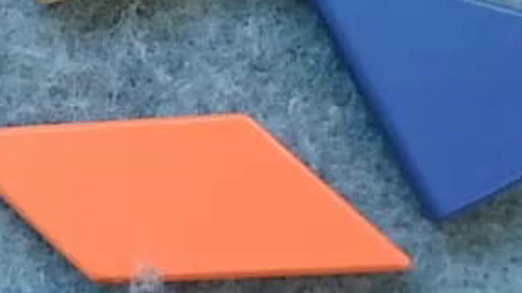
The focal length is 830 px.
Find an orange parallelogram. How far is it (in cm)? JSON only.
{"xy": [173, 195], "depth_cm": 12.6}
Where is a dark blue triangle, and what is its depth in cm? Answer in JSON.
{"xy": [477, 74], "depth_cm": 12.3}
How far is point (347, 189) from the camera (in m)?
0.13
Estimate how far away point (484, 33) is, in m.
0.12
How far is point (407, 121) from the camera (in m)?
0.12
